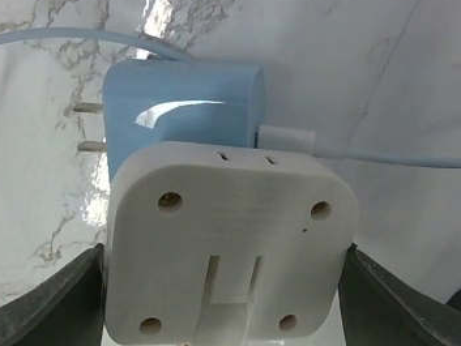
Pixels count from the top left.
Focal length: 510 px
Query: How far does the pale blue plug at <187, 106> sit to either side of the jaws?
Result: Left 0.4 in
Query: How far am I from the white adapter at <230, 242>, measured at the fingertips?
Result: About 0.9 in
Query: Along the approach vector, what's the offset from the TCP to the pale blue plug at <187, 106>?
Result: About 0.9 in
